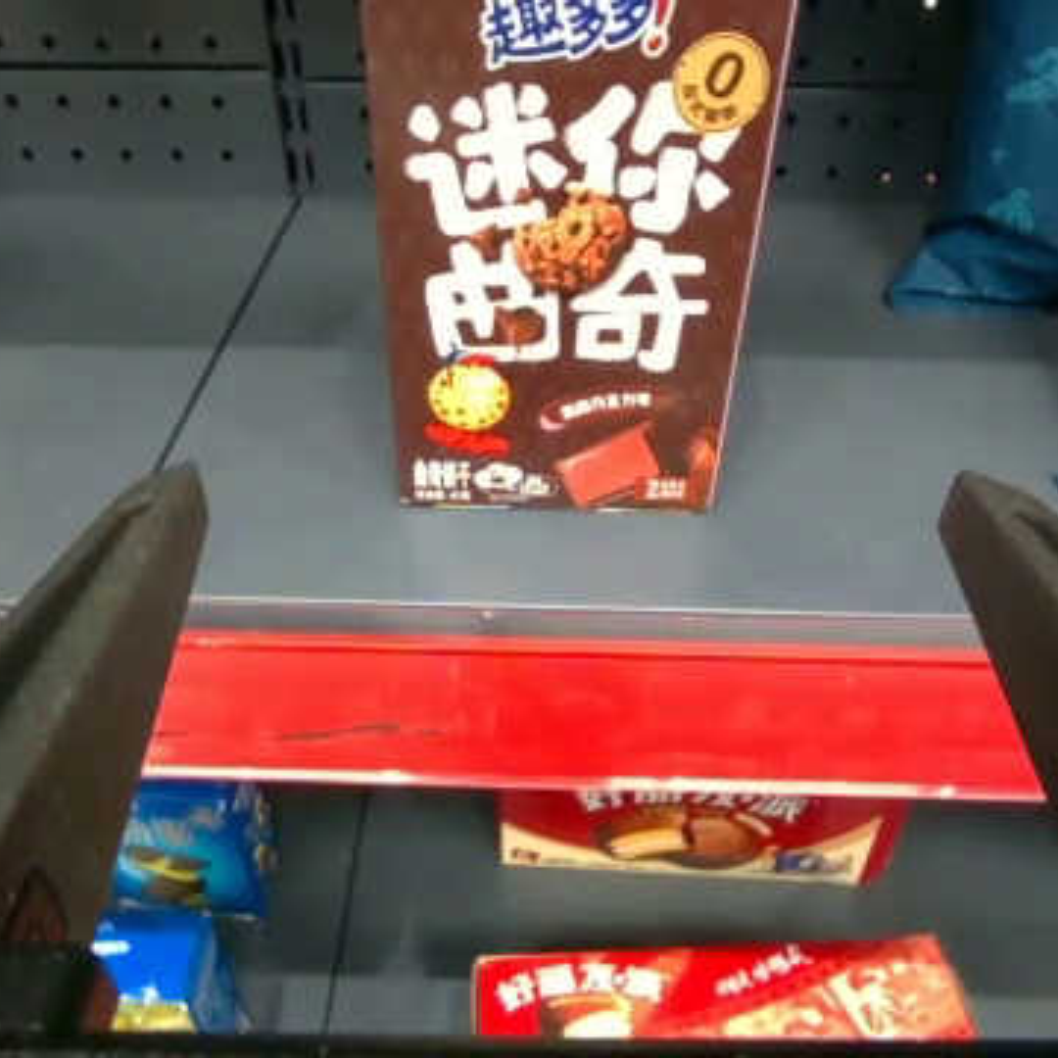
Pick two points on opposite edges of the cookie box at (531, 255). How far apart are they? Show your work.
True span ≈ 9.7 cm
Endpoints: (380, 255), (753, 255)
Span in pixels = 753 - 380 = 373 px
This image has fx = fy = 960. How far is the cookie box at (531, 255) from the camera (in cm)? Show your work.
Depth = focal length × true span / span in pixels = 960 × 9.7 / 373 = 25.0 cm
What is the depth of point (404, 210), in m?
0.236
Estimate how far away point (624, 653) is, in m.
0.244
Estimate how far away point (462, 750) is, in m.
0.260
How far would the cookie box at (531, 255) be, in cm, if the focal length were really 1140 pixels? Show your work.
Depth = focal length × true span / span in pixels = 1140 × 9.7 / 373 = 29.6 cm
